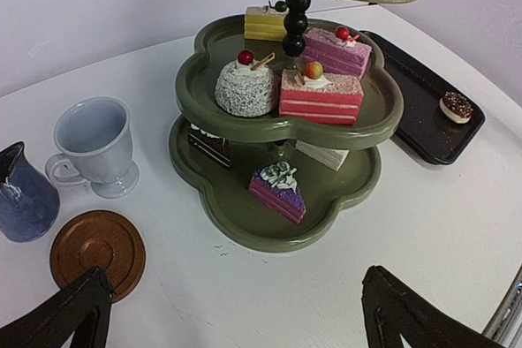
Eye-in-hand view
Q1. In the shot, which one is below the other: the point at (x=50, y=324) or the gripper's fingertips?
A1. the point at (x=50, y=324)

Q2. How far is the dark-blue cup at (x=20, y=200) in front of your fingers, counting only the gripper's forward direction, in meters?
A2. 0.14

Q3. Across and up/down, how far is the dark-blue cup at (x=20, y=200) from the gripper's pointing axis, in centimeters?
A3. left 24 / down 9

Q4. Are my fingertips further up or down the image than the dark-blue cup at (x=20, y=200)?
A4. down

